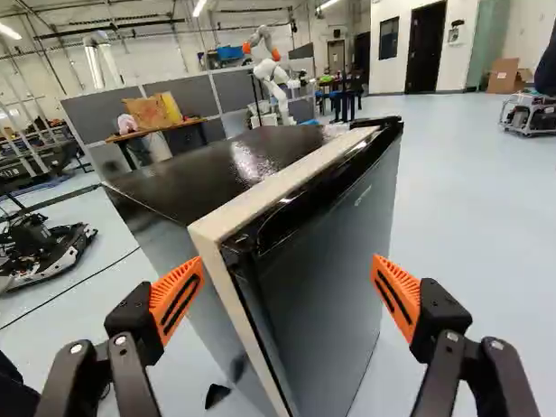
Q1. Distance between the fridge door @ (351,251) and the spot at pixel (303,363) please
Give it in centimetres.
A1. 17.0 cm.

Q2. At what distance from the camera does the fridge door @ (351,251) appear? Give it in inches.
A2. 13.1 in.

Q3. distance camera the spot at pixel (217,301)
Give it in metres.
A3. 0.271 m.

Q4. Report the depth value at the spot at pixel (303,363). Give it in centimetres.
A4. 27.8 cm.

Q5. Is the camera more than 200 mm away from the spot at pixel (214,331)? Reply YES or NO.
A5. YES.

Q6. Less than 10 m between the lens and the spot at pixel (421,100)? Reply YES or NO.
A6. YES.

